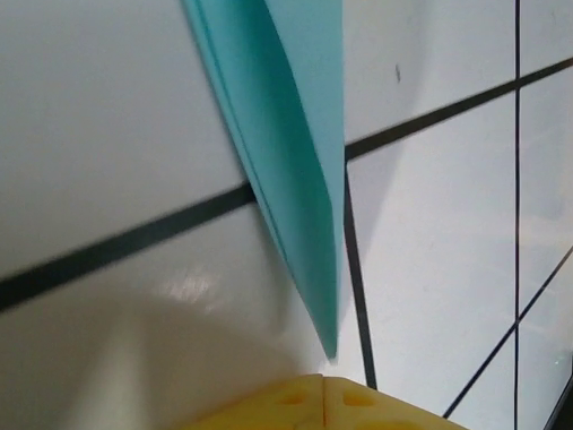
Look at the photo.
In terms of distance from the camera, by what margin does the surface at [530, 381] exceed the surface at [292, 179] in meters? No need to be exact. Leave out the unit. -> 0.13
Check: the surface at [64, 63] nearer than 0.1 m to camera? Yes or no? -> yes
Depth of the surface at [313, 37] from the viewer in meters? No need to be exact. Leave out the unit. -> 0.08
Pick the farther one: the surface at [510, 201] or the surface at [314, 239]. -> surface at [510, 201]
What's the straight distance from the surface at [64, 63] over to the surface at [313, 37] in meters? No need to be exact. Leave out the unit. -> 0.04
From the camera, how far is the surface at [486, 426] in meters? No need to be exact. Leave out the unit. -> 0.18
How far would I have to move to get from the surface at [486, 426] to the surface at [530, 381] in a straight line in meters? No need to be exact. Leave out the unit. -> 0.05
